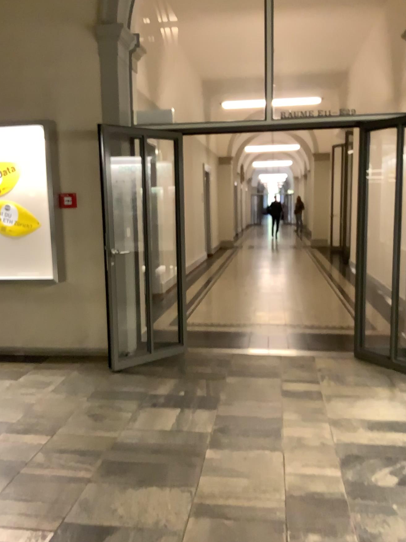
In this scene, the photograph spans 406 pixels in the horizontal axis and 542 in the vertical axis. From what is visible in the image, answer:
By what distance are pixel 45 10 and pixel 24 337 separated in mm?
3049

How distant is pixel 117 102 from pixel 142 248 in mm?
1334

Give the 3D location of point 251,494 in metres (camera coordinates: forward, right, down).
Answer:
(2.50, 0.24, 1.12)

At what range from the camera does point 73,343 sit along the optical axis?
4.86 m

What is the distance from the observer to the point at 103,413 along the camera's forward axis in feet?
11.5

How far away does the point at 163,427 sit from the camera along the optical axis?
3277 mm

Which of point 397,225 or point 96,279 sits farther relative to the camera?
point 96,279

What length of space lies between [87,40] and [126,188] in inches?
57.3

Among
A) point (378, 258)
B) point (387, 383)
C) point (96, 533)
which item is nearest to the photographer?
point (96, 533)

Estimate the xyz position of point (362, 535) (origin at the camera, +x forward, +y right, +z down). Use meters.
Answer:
(2.19, 0.70, 1.16)

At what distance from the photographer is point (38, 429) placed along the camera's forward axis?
3276mm

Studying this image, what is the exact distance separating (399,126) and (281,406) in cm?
241

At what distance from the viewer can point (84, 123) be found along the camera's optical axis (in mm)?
4553

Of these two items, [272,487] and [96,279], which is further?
[96,279]

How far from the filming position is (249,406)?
3564mm

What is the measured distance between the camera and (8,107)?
4603 mm

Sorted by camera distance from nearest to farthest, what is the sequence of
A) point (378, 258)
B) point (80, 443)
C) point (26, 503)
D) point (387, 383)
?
point (26, 503) < point (80, 443) < point (387, 383) < point (378, 258)

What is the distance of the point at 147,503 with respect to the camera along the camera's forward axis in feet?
8.02

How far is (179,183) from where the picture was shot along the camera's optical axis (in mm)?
4633

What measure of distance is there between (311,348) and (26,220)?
9.73 ft

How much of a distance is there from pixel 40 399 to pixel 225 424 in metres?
1.46

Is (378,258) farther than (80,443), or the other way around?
(378,258)

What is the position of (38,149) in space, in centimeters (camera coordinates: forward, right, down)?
(460, -153, -113)
